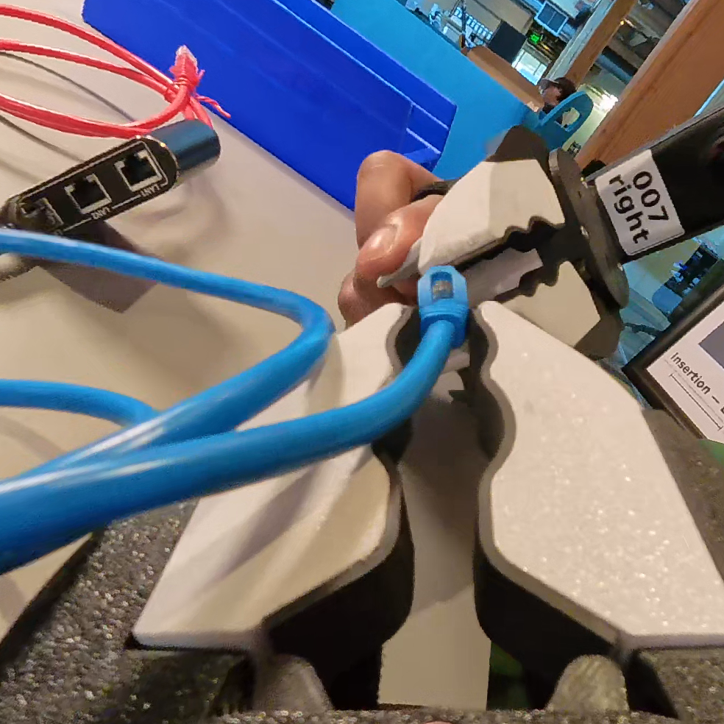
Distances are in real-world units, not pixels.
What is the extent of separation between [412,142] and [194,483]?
63.7 cm

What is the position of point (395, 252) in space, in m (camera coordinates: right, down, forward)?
(0.013, -0.035, 0.189)

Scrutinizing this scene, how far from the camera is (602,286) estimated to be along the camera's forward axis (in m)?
0.22

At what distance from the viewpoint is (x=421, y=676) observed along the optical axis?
19.0cm

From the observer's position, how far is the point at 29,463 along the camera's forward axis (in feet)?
0.61

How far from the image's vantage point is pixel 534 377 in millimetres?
98

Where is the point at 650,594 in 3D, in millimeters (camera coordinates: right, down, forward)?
(33, 26, 63)

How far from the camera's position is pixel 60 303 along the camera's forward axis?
0.24 m

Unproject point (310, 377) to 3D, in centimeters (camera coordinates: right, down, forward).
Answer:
(-0.7, 0.2, 10.3)

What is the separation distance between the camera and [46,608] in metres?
0.07

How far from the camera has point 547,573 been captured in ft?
0.22

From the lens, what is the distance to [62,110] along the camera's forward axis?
1.229ft

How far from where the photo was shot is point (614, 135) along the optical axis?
61.17 inches
